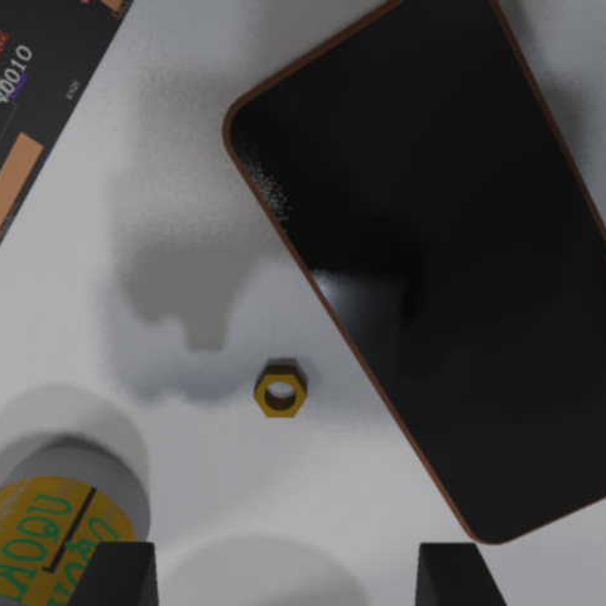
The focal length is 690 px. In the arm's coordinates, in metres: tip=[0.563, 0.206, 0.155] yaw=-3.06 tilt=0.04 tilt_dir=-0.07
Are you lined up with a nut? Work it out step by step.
Nut: at (275, 404)
Spot straight below the gripper: (297, 405)
Gap right in the picture ≈ -0.006 m
Gap up in the picture ≈ -0.003 m
Picture right, in the arm's axes = (cos(yaw), sin(yaw)) = (cos(-3.06), sin(-3.06)) = (-0.997, -0.082)
Picture up, in the arm's axes = (-sin(yaw), cos(yaw)) = (0.082, -0.997)
Move = gap right × picture right + gap up × picture up = -0.006 × (-0.997, -0.082) + (-0.003) × (0.082, -0.997) = (0.006, 0.003) m
New position = tip + move = (0.563, 0.206) + (0.006, 0.003) = (0.569, 0.209) m
Length of the move = √(0.006² + 0.003²) = 0.007 m
Lined up (within 0.02 m)? 0.007 < 0.02, so yes
